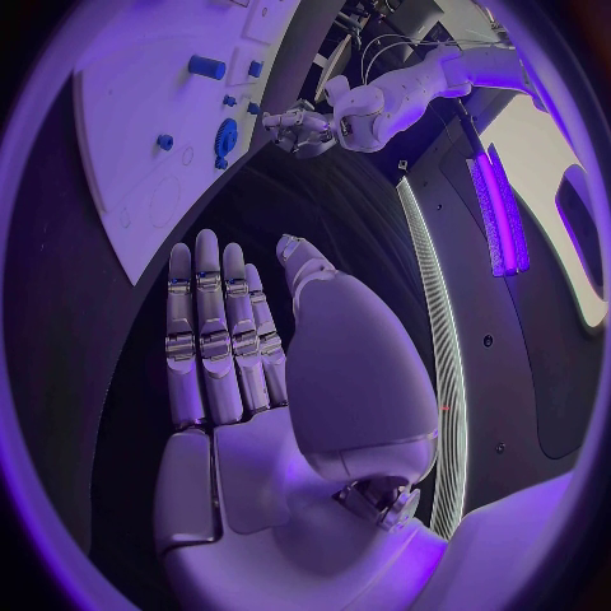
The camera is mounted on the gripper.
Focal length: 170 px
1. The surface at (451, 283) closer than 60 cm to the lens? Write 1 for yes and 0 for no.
0
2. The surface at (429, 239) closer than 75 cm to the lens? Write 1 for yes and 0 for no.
0
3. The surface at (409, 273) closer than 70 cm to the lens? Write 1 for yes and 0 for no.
0
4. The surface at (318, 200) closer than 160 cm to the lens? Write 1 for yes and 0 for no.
1
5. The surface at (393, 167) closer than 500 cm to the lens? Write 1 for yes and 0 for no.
1
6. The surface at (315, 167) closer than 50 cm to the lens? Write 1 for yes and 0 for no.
0
